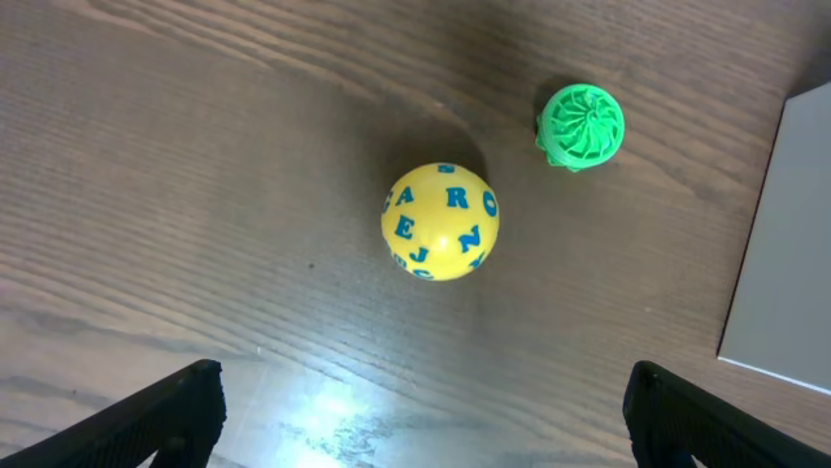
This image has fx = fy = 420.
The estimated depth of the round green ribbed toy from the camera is 257 millimeters.
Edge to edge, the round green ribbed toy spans 52 millimeters.
